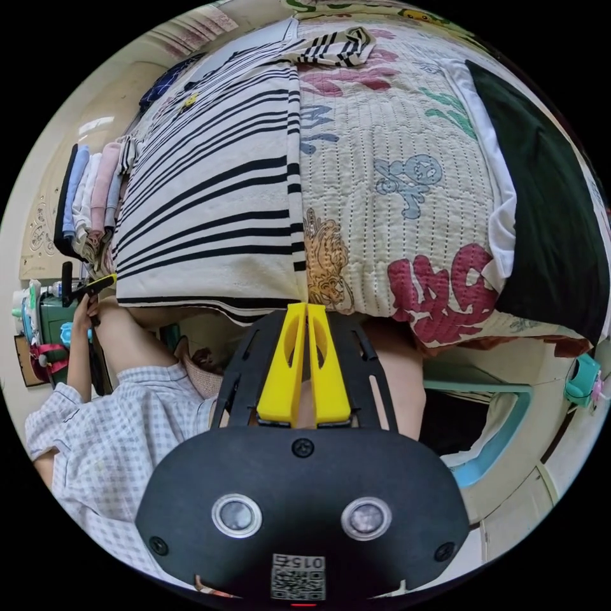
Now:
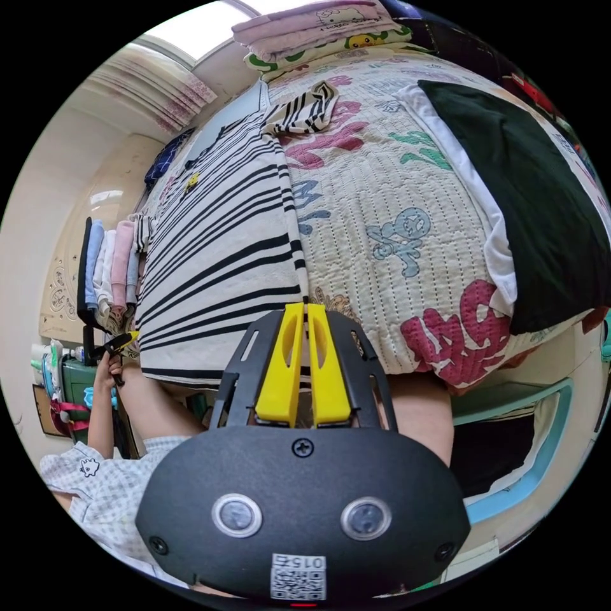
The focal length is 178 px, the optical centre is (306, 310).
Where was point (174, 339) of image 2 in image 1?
[150, 265]
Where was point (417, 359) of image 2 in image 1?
[396, 305]
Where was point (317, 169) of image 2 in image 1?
[334, 98]
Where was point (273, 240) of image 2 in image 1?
[269, 161]
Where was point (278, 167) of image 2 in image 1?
[289, 93]
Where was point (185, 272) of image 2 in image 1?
[168, 191]
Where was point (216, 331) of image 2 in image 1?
[193, 256]
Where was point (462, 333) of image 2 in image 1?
[448, 290]
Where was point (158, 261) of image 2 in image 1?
[141, 182]
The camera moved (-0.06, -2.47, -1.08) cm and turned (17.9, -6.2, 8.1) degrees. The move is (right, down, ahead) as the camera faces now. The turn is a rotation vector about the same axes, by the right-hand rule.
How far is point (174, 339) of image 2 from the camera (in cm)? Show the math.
Match in image 1: (150, 265)
Lens distortion: too large to triangulate
Estimated depth ≈ 35.4 cm
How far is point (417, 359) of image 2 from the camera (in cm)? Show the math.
Match in image 1: (396, 305)
Lens distortion: too large to triangulate
Estimated depth ≈ 19.4 cm
